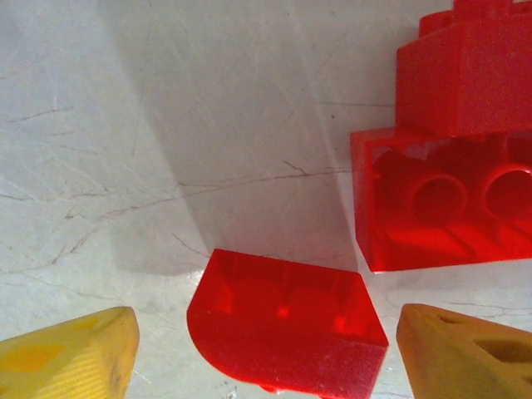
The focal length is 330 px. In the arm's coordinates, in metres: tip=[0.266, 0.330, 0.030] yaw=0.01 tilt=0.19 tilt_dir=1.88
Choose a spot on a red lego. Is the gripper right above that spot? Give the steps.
Red lego: at (287, 316)
Spot straight below the gripper: (267, 323)
Offset right in the image ≈ 0.005 m
Offset up in the image ≈ 0.010 m
Image right, in the arm's axes = (cos(yaw), sin(yaw)) = (cos(0.01), sin(0.01)) = (1.000, 0.010)
Image up, in the arm's axes = (-sin(yaw), cos(yaw)) = (-0.010, 1.000)
Move = offset right × image right + offset up × image up = 0.005 × (1.000, 0.010) + 0.010 × (-0.010, 1.000) = (0.005, 0.010) m
Target = tip + move = (0.266, 0.330) + (0.005, 0.010) = (0.271, 0.340) m
Length of the move = √(0.005² + 0.010²) = 0.011 m
Lined up (within 0.02 m)? 0.011 < 0.02, so yes
